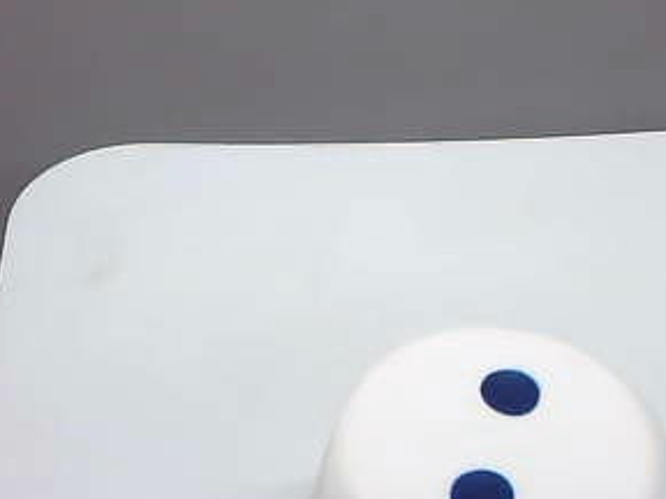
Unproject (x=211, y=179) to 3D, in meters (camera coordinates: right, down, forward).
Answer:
(-0.054, -0.031, 0.469)

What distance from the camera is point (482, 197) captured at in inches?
17.92

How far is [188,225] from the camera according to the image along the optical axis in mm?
445

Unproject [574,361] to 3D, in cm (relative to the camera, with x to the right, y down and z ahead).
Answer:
(6.3, 2.9, 27.1)

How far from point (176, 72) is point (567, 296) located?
1.679 ft

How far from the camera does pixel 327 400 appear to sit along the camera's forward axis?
37.2 cm

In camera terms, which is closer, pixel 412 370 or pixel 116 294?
pixel 412 370

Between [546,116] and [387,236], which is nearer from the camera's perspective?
[387,236]

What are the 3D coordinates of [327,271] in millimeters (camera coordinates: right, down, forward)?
(-2, 9, 422)

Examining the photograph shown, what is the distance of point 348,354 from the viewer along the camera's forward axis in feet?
1.27

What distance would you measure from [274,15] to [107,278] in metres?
0.44

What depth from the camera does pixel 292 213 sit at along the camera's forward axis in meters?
0.45

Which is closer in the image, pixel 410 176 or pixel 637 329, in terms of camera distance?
pixel 637 329

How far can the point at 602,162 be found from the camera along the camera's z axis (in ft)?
1.55

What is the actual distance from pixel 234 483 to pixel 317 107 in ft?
1.85

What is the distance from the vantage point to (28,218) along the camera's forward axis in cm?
44.9

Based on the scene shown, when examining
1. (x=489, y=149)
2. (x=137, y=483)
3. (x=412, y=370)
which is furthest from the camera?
(x=489, y=149)

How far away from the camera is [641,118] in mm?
904

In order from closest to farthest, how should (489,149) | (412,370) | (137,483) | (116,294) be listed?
(412,370), (137,483), (116,294), (489,149)

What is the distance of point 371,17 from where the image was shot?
816mm

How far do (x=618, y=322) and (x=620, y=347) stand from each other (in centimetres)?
1.4

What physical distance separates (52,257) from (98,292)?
0.099ft

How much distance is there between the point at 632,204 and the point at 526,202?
0.05 metres
